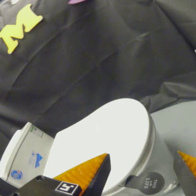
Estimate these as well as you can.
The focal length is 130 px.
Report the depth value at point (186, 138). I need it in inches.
Depth: 23.9 in.

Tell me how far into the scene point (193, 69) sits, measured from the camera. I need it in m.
It's about 0.692 m away.

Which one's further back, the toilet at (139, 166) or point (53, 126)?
Point (53, 126) is the farther one.

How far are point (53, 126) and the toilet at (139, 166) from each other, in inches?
Close to 46.1 in.

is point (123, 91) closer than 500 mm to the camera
No

